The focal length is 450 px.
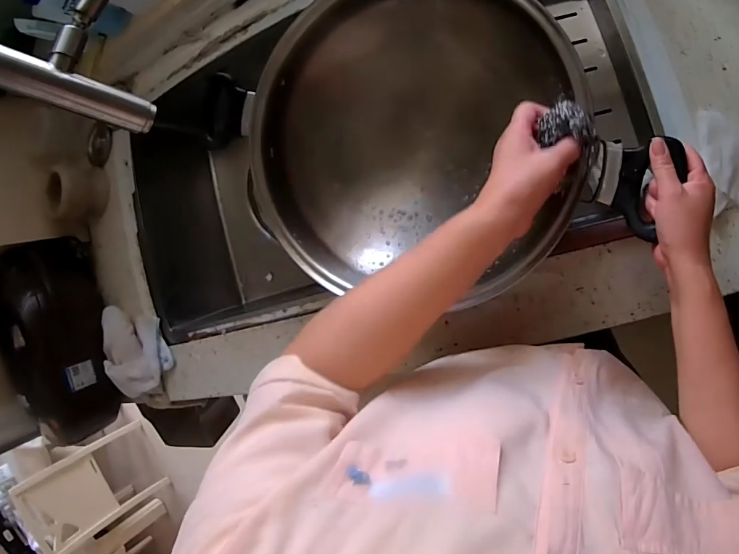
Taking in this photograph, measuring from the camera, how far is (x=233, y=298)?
0.884 meters

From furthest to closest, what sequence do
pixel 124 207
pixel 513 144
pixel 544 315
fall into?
pixel 124 207, pixel 544 315, pixel 513 144

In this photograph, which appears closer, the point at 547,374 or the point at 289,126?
the point at 547,374

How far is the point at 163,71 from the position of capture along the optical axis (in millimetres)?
646

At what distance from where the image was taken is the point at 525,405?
0.307 metres

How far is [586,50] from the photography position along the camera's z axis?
465 mm

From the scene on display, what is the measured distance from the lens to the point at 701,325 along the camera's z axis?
0.276 meters

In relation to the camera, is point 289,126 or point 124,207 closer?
point 289,126

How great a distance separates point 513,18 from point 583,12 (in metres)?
0.212

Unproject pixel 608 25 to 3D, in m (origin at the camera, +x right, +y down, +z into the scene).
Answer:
(0.296, -0.329, 0.447)

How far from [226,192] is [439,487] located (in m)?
0.796

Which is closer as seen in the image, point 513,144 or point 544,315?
point 513,144

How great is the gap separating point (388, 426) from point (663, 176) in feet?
0.961

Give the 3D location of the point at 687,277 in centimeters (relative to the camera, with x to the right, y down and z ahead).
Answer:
(24.7, 0.2, 28.4)

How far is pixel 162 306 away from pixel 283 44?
0.503m

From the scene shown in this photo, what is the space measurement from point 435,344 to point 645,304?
25.4cm

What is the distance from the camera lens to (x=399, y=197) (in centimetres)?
52.1

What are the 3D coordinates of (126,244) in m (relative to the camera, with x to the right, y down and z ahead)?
(-0.448, -0.056, 0.728)

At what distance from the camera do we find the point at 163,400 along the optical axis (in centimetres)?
74.1

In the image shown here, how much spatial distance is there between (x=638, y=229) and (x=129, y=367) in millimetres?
782

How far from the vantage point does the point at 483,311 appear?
500 millimetres

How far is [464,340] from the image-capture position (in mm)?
514

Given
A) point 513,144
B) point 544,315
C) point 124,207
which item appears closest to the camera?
point 513,144
